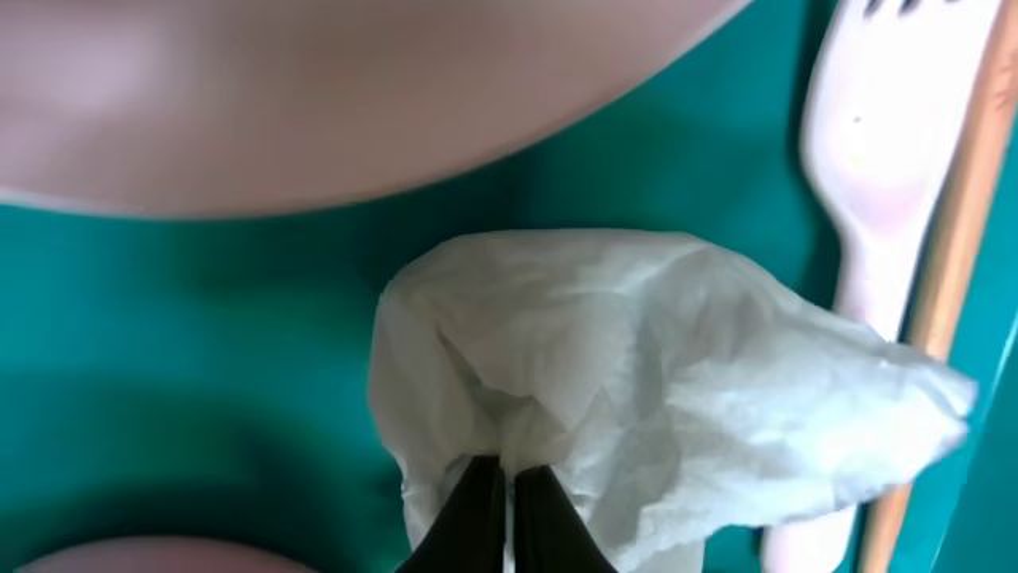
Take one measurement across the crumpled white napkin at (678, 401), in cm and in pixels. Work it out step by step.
Physical span ≈ 11.9 cm
Endpoints: (371, 401), (974, 401)
Span in the image = 974 − 371 = 603 px
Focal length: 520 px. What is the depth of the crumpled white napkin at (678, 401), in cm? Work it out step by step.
Distance from the camera = focal length × physical span ÷ span in the image = 520 × 11.9 ÷ 603 = 10.3 cm
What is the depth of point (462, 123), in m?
0.060
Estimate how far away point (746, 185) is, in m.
0.088
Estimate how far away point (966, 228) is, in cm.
9.0
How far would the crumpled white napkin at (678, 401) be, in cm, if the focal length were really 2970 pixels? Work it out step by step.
Distance from the camera = focal length × physical span ÷ span in the image = 2970 × 11.9 ÷ 603 = 58.6 cm
